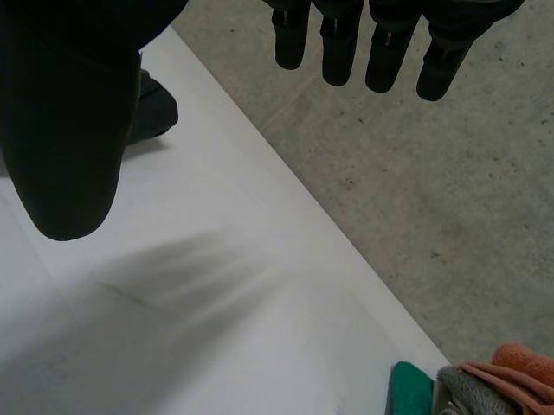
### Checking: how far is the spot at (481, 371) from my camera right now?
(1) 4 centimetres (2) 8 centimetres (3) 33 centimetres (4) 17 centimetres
(3) 33 centimetres

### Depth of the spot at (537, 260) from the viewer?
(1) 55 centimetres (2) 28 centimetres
(1) 55 centimetres

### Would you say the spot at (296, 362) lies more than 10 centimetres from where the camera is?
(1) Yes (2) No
(1) Yes

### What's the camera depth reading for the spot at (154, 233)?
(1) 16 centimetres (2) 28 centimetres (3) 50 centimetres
(2) 28 centimetres

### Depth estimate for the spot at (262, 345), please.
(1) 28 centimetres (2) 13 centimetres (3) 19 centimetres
(1) 28 centimetres

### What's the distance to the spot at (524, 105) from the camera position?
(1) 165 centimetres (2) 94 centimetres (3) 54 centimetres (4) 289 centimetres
(3) 54 centimetres

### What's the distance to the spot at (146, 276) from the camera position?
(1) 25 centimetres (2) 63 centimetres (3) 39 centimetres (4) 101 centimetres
(1) 25 centimetres

